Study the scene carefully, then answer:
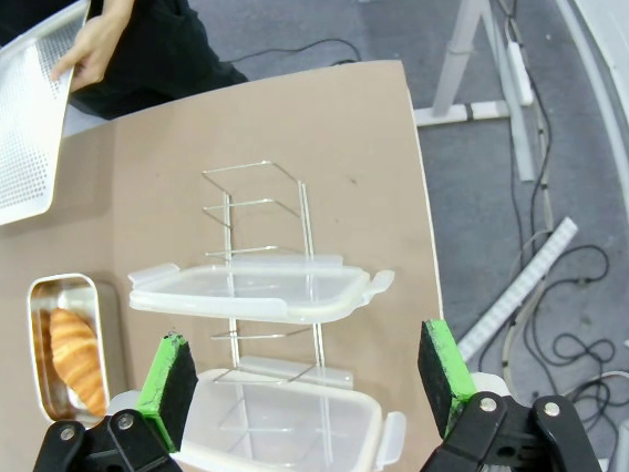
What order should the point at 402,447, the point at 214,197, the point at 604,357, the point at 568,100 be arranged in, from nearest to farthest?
the point at 402,447 < the point at 214,197 < the point at 604,357 < the point at 568,100

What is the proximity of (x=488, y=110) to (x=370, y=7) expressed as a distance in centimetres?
72.6

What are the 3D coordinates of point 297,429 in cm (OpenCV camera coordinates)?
(-1.9, 20.8, 39.8)

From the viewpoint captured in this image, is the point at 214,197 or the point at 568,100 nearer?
the point at 214,197

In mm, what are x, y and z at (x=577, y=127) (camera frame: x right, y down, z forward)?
(1068, -449, 1354)

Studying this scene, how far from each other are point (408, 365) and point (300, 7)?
1.76m

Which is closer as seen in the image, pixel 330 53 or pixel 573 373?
pixel 573 373

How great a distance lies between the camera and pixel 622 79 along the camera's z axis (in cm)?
121.0

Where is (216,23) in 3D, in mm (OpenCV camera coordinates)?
(-473, -1022, 1715)

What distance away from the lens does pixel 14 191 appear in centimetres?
39.2

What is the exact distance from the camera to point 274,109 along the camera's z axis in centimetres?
47.2

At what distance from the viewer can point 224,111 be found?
482mm

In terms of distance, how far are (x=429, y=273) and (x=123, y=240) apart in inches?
14.53

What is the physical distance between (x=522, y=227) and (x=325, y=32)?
3.787ft

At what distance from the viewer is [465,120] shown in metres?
1.43

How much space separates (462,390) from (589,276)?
1513 millimetres

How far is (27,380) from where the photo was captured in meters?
0.46

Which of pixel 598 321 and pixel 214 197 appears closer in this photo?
pixel 214 197

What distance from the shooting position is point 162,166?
48.1 centimetres

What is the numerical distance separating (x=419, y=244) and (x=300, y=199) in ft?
0.45

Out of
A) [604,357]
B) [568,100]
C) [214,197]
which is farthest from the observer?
[568,100]

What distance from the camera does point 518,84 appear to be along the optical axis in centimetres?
141.8

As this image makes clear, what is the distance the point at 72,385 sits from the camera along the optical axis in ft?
1.37
